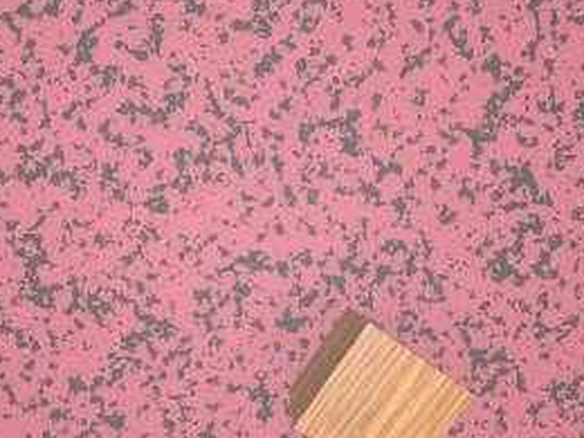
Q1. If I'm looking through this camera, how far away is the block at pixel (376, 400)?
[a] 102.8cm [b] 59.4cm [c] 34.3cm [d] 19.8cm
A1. [d] 19.8cm

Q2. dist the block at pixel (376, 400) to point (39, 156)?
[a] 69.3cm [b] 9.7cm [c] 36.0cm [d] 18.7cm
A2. [d] 18.7cm

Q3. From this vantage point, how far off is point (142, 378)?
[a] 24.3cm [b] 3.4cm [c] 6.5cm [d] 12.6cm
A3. [a] 24.3cm

